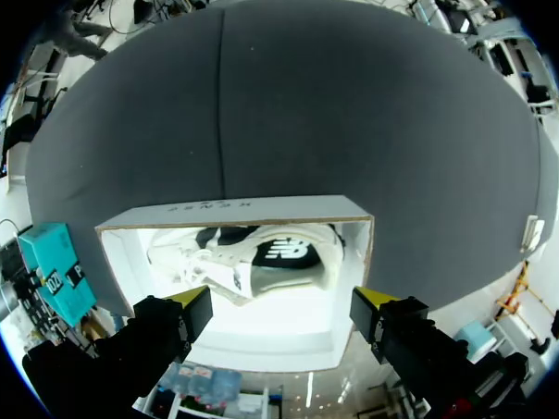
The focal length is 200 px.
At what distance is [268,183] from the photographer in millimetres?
273

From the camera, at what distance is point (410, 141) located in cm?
24.7

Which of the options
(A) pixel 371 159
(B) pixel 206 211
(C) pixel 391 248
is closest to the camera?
(B) pixel 206 211

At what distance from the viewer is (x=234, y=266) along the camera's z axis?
18.6 centimetres

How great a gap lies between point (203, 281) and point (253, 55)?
1.043 ft

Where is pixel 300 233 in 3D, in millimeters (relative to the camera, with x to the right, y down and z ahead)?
(20, 23, 186)

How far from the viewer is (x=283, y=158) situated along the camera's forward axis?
264mm

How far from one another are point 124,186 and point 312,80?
1.204 feet

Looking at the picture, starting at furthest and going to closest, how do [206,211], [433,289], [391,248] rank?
[433,289], [391,248], [206,211]

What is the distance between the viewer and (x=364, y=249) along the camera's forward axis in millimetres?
191

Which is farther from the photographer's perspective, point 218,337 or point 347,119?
point 218,337

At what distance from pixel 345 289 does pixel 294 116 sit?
0.258 m

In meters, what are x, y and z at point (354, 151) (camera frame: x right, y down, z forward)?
(0.107, -0.084, 0.257)

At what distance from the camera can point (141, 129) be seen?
254 millimetres

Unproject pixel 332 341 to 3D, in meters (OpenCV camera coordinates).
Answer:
(0.105, 0.260, 0.312)

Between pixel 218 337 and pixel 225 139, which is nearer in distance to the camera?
pixel 225 139

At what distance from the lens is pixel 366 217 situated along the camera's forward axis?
0.584ft

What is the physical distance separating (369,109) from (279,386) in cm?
270.0

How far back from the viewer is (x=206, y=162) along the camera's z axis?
0.268 m

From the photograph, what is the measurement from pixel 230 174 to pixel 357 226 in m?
0.184

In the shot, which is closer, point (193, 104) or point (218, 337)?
point (193, 104)

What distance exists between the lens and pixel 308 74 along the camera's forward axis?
0.755 ft

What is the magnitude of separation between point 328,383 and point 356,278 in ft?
7.407
